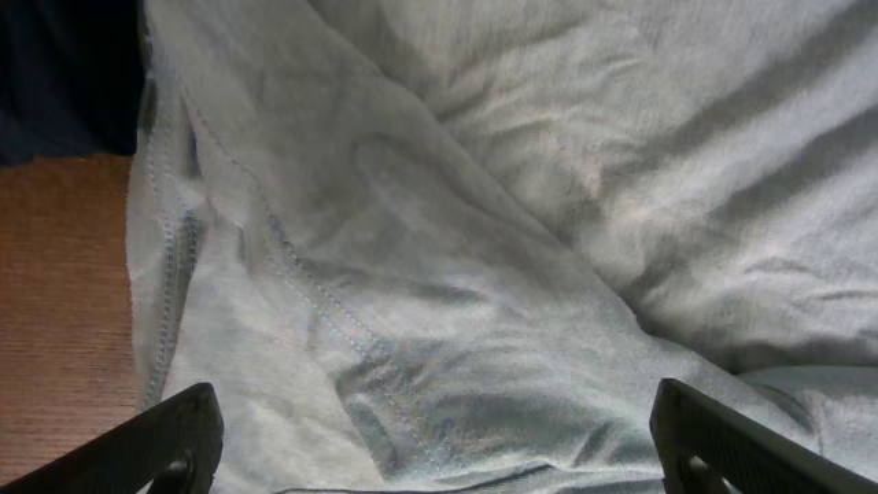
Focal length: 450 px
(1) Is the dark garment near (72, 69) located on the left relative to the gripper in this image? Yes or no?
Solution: yes
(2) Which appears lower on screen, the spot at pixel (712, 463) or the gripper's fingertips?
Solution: the spot at pixel (712, 463)
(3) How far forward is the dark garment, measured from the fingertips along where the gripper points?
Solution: 0.037m
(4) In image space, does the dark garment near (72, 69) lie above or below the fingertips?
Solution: above
